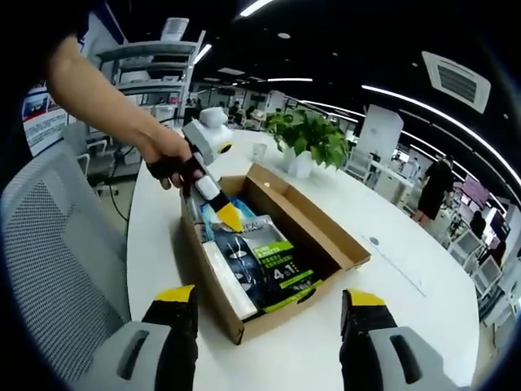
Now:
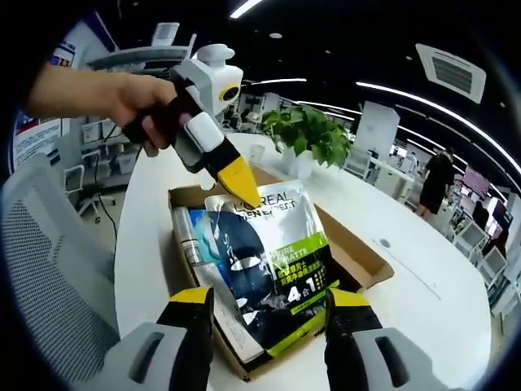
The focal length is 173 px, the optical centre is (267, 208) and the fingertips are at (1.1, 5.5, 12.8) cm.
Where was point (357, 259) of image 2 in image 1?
[341, 247]
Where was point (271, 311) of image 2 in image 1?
[263, 284]
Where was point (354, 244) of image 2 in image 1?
[339, 235]
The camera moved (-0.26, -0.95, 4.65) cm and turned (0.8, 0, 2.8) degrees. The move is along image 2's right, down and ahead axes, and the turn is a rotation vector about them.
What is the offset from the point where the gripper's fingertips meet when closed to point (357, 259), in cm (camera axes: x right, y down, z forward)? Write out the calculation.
In image 1: (341, 247)
Lens distortion: too large to triangulate
Depth: about 30.2 cm
Right of the camera: about 18.1 cm
Down from the camera: about 10.2 cm
From the fingertips = (right, down, depth) - fingertips = (18.1, 10.2, 30.2) - (1.1, 5.5, 12.8) = (17.0, 4.7, 17.4) cm
Between the fingers? no
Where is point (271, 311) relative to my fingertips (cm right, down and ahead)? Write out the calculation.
In image 1: (263, 284)
Lens distortion: too large to triangulate
Depth: about 14.2 cm
Right of the camera: about 0.4 cm
Down from the camera: about 9.7 cm
From the fingertips = (right, down, depth) - fingertips = (0.4, 9.7, 14.2) - (1.1, 5.5, 12.8) = (-0.7, 4.2, 1.4) cm
Between the fingers? no
